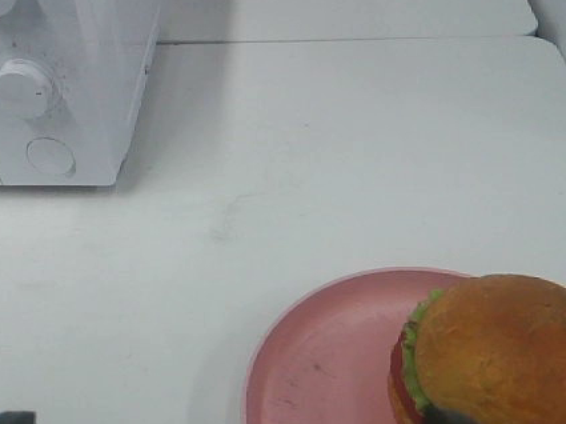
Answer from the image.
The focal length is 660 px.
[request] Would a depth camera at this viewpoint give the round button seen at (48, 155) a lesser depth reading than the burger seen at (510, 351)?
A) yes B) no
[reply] B
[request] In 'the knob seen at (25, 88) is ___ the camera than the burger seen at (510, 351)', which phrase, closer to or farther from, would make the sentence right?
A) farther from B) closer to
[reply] A
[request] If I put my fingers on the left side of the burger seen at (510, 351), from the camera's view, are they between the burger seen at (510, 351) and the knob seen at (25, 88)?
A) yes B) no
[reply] A
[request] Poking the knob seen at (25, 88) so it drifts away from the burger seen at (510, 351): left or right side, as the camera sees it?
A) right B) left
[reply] A
